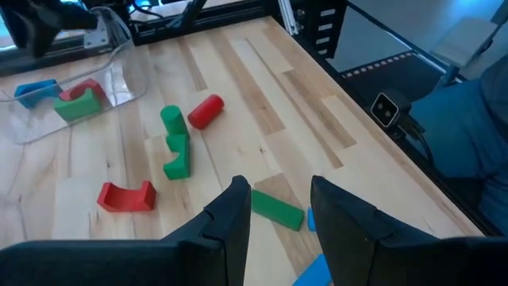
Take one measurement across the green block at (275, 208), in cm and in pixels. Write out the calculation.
Real span ≈ 2.6 cm
Endpoints: (271, 219), (279, 200)
Span in the image = √((279 - 271)² + (219 - 200)²) = 21 px
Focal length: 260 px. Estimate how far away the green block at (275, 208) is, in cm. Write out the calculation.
Depth = focal length × real span / span in the image = 260 × 2.6 / 21 = 32.2 cm
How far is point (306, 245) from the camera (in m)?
0.308
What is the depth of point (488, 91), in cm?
63.6
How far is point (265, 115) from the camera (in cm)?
44.3
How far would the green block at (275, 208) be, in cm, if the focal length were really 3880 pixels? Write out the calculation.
Depth = focal length × real span / span in the image = 3880 × 2.6 / 21 = 480.4 cm
